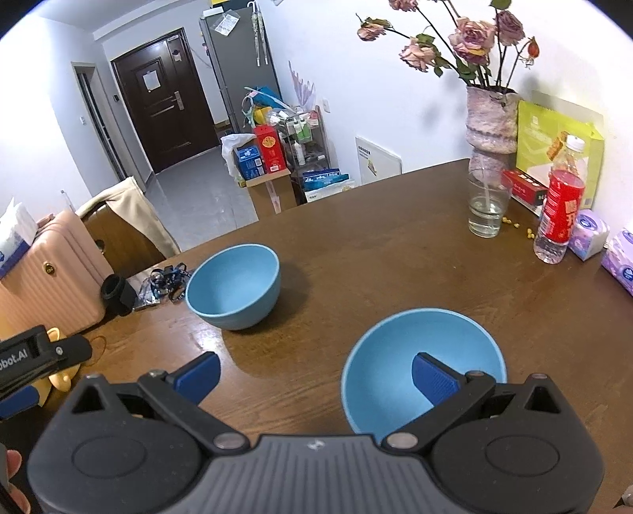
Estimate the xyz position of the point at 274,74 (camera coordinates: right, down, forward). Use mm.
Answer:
(-435, -2091, 2371)

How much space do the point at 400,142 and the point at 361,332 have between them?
3.258ft

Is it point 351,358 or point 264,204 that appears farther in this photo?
point 264,204

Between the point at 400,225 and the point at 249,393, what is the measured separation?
40.6cm

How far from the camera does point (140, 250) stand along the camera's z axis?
2.326 ft

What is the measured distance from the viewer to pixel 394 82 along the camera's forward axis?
910 millimetres

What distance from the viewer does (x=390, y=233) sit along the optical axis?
1.758ft

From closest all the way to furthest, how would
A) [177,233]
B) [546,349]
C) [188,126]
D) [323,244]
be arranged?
[546,349] < [323,244] < [177,233] < [188,126]

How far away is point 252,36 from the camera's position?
6.628 ft

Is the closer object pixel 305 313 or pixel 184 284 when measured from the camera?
pixel 305 313

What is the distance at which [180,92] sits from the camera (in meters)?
3.44

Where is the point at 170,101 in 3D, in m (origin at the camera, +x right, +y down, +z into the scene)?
(-2.278, -2.815, 3.466)

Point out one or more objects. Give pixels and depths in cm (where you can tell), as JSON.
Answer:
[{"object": "brown wooden table", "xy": [395, 253], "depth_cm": 49.6}, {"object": "glass", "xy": [488, 206]}, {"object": "red-labelled bottle", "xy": [559, 201], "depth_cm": 32.6}, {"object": "flower vase", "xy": [491, 118], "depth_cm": 47.9}]

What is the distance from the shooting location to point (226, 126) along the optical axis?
4.02 meters

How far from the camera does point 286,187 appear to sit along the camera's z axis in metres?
1.95

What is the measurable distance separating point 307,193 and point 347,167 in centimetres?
34.2

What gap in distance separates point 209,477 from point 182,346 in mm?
446

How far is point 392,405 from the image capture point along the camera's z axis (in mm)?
304
